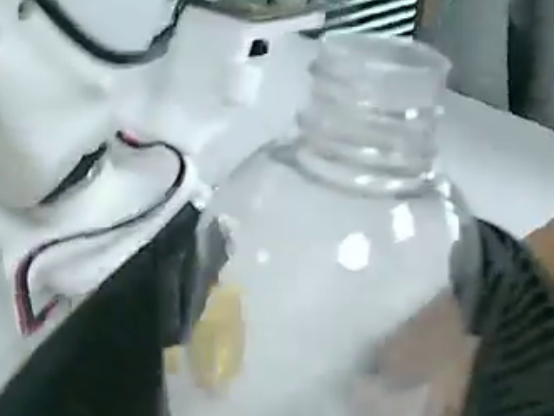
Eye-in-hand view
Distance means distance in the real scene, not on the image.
need distance pixel (x=503, y=81) to pixel (x=357, y=306)
No need to be exact. Use a full sentence.

The Euclidean distance from pixel (x=503, y=81) to pixel (x=357, y=306) measures 19 inches.

How far off is pixel (x=357, y=306) from whoever took this picture? No need to be exact. Use a full sentence.

In this image, the depth of pixel (x=357, y=306) is roughly 4 inches.

What's the depth to pixel (x=19, y=343)? No need to be exact. Use a full sentence.

From where the picture was taken, pixel (x=19, y=343) is about 13 inches away.

